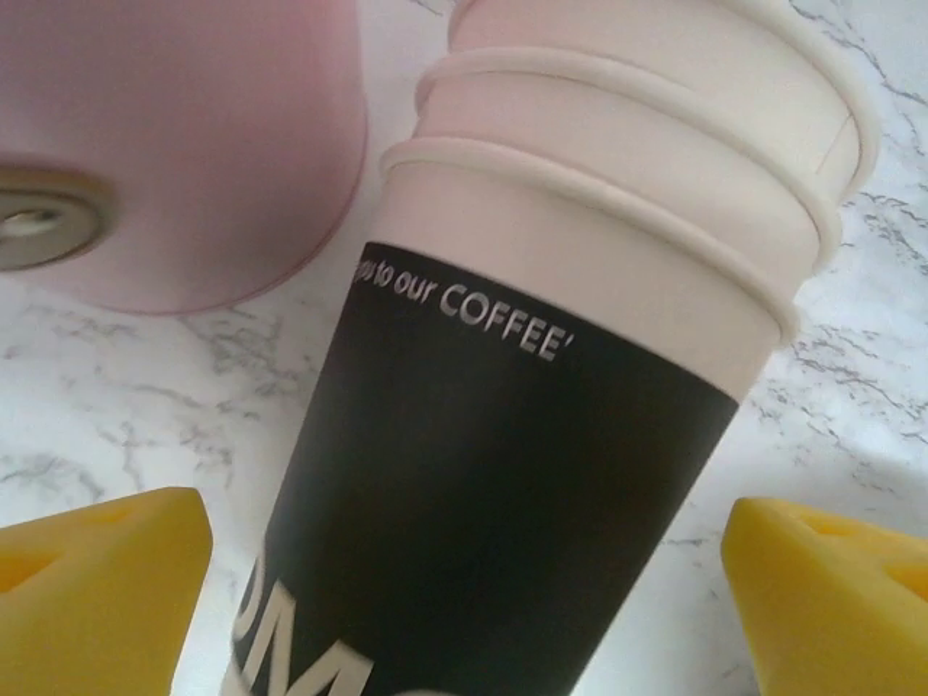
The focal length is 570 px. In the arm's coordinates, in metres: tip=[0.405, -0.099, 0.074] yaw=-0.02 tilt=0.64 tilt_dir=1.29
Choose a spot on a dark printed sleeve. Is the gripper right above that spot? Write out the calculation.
Dark printed sleeve: pixel (580, 363)
Spot straight below the gripper: (467, 522)
Gap right in the picture ≈ 0.012 m
Gap up in the picture ≈ 0.026 m
Picture right, in the arm's axes = (cos(yaw), sin(yaw)) = (cos(-0.02), sin(-0.02)) = (1.000, -0.020)
Picture up, in the arm's axes = (-sin(yaw), cos(yaw)) = (0.020, 1.000)
Move = gap right × picture right + gap up × picture up = 0.012 × (1.000, -0.020) + 0.026 × (0.020, 1.000) = (0.013, 0.026) m
Target = tip + move = (0.405, -0.099) + (0.013, 0.026) = (0.418, -0.073) m
Distance to move = √(0.013² + 0.026²) = 0.029 m
Lined up (within 0.02 m)? 0.029 ≥ 0.02, so no
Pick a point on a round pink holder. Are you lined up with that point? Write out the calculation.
Round pink holder: pixel (174, 144)
Spot straight below the gripper: (467, 522)
Gap right in the picture ≈ -0.042 m
Gap up in the picture ≈ 0.052 m
Picture right, in the arm's axes = (cos(yaw), sin(yaw)) = (cos(-0.02), sin(-0.02)) = (1.000, -0.020)
Picture up, in the arm's axes = (-sin(yaw), cos(yaw)) = (0.020, 1.000)
Move = gap right × picture right + gap up × picture up = -0.042 × (1.000, -0.020) + 0.052 × (0.020, 1.000) = (-0.041, 0.053) m
Target = tip + move = (0.405, -0.099) + (-0.041, 0.053) = (0.364, -0.046) m
Distance to move = √((-0.041)² + 0.053²) = 0.067 m
Lined up (within 0.02 m)? 0.067 ≥ 0.02, so no
